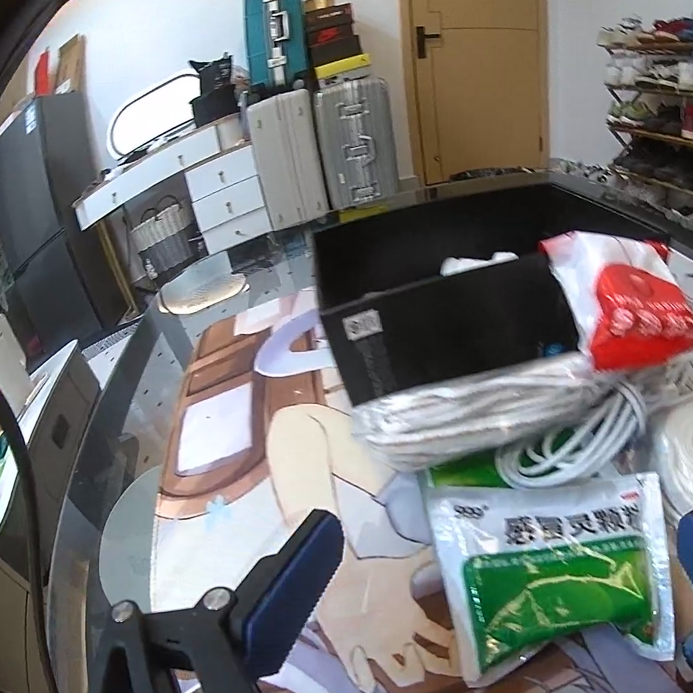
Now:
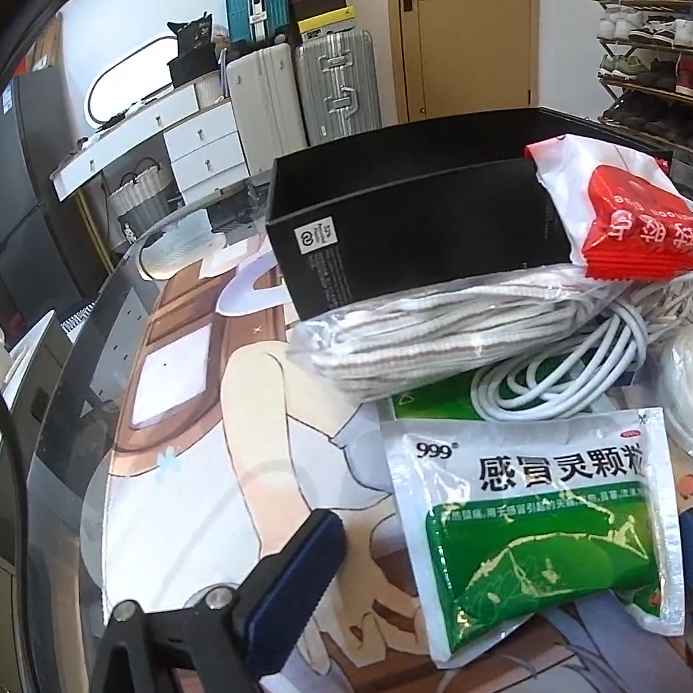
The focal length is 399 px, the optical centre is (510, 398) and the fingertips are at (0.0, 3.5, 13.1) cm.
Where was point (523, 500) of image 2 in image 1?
[541, 552]
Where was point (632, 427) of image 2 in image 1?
[631, 490]
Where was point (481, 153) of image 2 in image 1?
[500, 234]
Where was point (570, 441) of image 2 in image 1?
[579, 502]
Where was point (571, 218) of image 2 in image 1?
[580, 310]
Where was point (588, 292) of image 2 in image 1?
[594, 378]
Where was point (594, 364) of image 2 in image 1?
[601, 436]
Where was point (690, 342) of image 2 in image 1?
[681, 422]
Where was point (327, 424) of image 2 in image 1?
[370, 483]
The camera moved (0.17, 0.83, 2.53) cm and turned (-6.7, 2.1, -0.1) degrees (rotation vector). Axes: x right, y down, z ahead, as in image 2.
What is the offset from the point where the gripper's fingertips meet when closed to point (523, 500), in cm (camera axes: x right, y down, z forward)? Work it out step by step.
In image 1: (541, 552)
Lens distortion: small
Without the rotation = (541, 552) rotated by (6.7, -2.1, 0.1) degrees = (525, 500)
Disparity in x = 525 - 523 = 2 px, too small to triangulate
Depth by eye ≈ 9.8 cm
Right of the camera = (x - centre x) · depth / focal length = (523 - 510) · 9.8 / 399 = 0.3 cm
Down from the camera = (y - centre y) · depth / focal length = (500 - 398) · 9.8 / 399 = 2.5 cm
Offset = (right, down, depth) - fingertips = (0.3, 2.5, 9.8) - (0.0, 3.5, 13.1) = (0.3, -1.0, -3.3) cm
Would closing now pinch that exact spot? maybe
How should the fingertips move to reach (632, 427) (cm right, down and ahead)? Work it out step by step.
In image 1: (631, 490)
Lens distortion: too large to triangulate
Depth by eye ≈ 11.8 cm
Right of the camera = (x - centre x) · depth / focal length = (632 - 510) · 11.8 / 399 = 3.6 cm
Down from the camera = (y - centre y) · depth / focal length = (427 - 398) · 11.8 / 399 = 0.9 cm
Offset = (right, down, depth) - fingertips = (3.6, 0.9, 11.8) - (0.0, 3.5, 13.1) = (3.6, -2.6, -1.3) cm
Would closing now pinch that exact spot? no
